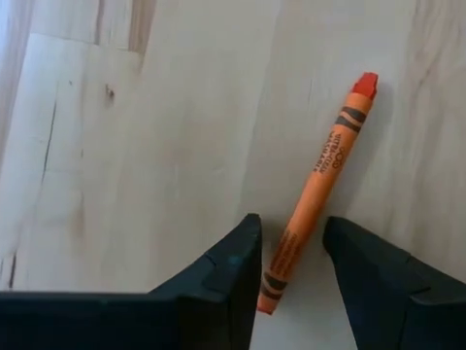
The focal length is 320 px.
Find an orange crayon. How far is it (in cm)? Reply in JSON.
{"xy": [358, 103], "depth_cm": 8.9}
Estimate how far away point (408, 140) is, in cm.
9.3
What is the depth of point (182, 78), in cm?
9.2
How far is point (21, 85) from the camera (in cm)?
9.2
